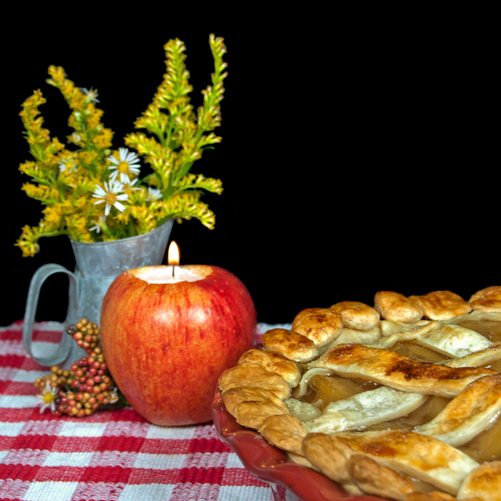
The lit candle at <174, 337> has a width of 0.083 metres.
Lengthwise, the galvanized metal pitcher comes in at around 0.110 metres.
Measured from the camera, the lit candle at <174, 337> is 0.442 metres away.
